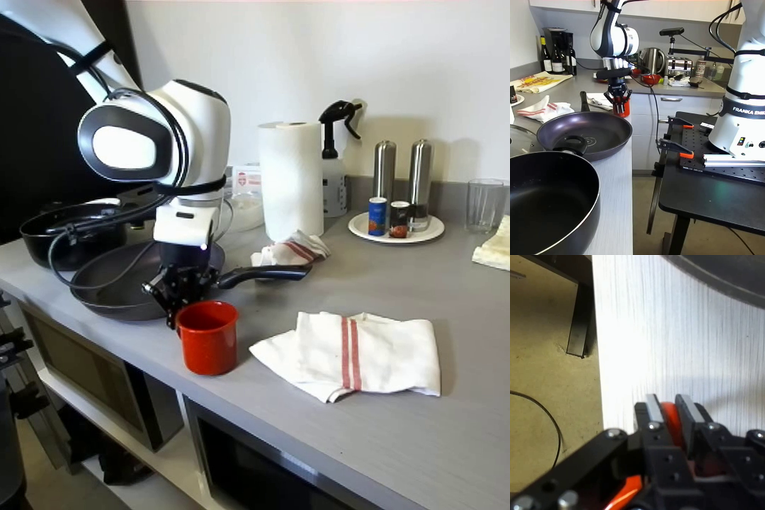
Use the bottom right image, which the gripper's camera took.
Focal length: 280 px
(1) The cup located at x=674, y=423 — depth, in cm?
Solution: 16.2 cm
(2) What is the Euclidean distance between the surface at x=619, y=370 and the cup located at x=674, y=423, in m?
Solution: 0.083 m
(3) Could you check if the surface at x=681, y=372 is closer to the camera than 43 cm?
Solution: yes
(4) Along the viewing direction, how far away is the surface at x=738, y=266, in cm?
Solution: 18.3 cm
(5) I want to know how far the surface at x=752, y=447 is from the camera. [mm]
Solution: 123 mm
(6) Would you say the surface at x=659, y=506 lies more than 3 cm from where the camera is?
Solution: yes
